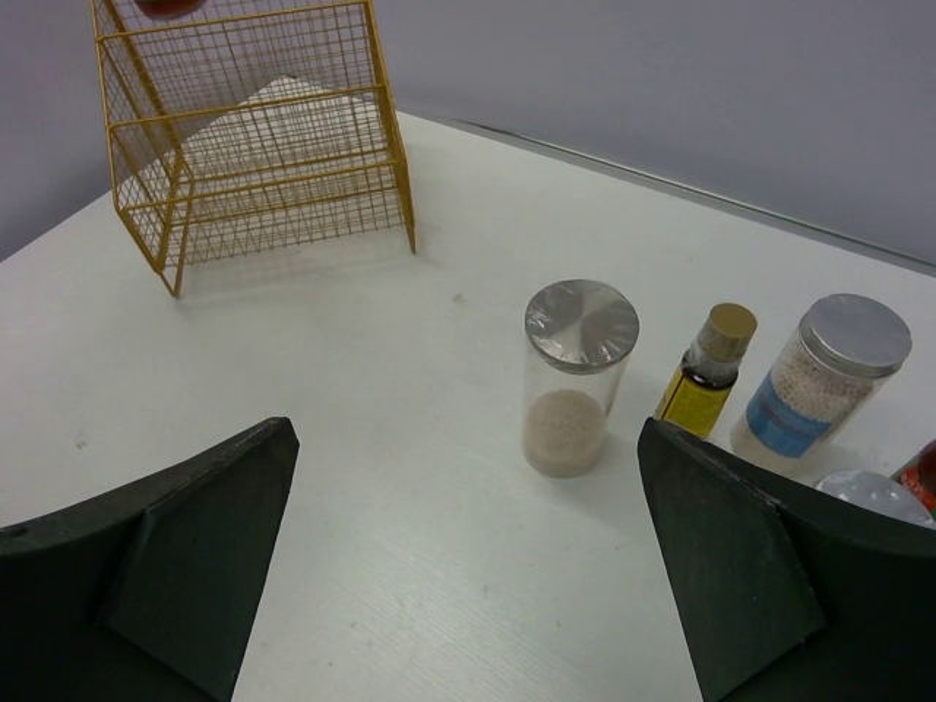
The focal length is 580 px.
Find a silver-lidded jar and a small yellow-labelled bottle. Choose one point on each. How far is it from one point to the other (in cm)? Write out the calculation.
Silver-lidded jar: pixel (582, 325), depth ≈ 34.2 cm
Small yellow-labelled bottle: pixel (704, 380), depth ≈ 36.8 cm
Offset in the image plane ≈ 9.1 cm
Depth offset = 36.8 − 34.2 = 2.6 cm
Distance = √(offset in the image plane² + depth offset²) = √(9.1² + 2.6²) = 9.5 cm
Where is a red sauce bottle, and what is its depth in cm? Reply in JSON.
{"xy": [917, 476], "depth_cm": 35.0}
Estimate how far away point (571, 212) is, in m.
0.639
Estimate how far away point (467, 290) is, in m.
0.574
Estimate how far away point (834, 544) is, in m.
0.068
